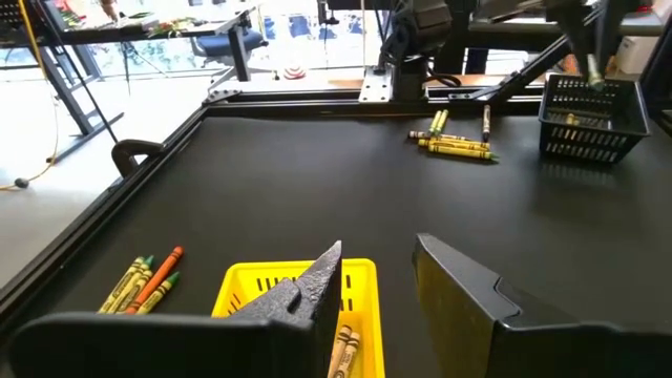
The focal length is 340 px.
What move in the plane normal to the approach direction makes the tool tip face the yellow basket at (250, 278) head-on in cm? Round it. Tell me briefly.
8cm to the left and 10cm down.
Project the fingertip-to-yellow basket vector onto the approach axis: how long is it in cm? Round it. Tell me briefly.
13cm forward.
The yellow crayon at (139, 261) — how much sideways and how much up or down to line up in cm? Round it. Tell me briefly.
21cm to the left and 13cm down, roughly.
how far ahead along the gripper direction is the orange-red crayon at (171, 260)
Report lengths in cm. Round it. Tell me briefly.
About 20cm.
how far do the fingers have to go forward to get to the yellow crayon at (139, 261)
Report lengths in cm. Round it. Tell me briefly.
20cm in the pointing direction.
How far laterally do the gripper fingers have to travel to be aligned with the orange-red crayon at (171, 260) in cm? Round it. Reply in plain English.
18cm to the left to line up with the orange-red crayon at (171, 260).
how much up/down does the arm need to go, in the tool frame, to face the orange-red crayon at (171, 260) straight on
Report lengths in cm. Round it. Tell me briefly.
Go 13cm down.
